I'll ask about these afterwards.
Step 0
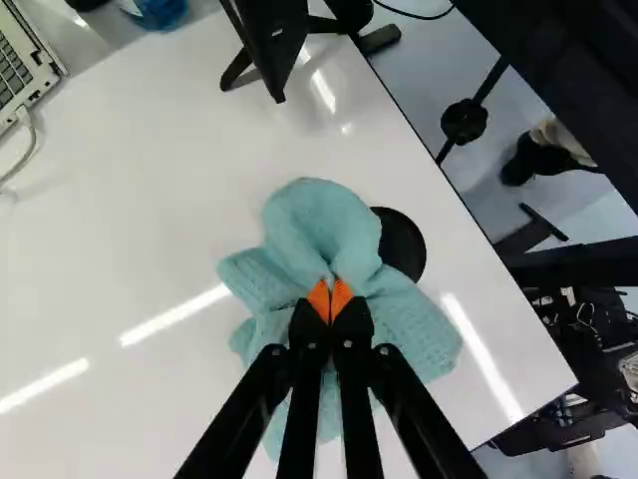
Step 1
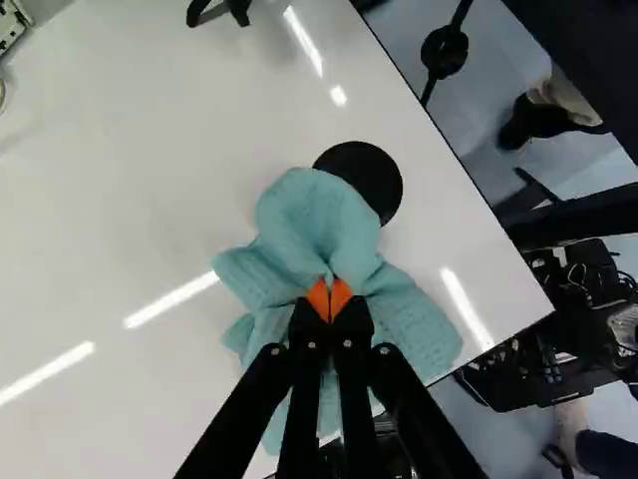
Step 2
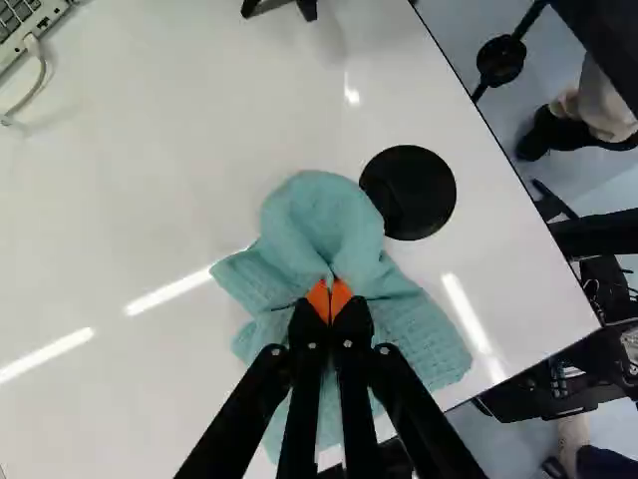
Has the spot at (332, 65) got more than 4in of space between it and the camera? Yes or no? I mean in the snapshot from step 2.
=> Yes.
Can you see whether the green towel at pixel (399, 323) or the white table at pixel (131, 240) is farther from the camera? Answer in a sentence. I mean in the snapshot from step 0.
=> The white table is further away.
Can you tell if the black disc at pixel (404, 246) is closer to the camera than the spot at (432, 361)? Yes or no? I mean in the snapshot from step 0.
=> No.
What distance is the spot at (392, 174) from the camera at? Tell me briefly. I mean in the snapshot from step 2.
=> Maybe 8.7in.
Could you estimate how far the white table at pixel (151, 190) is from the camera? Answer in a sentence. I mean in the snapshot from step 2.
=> It's about 9.2in away.
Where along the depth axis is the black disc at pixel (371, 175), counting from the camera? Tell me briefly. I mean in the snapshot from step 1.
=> Roughly 8.8in from the viewpoint.
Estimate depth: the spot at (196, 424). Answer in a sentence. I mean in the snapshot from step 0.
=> The camera is 8.5in from the spot at (196, 424).
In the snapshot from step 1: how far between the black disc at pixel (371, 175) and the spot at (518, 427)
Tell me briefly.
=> About 48.8in apart.
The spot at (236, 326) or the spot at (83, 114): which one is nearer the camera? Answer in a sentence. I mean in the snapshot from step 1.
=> The spot at (236, 326) is nearer.
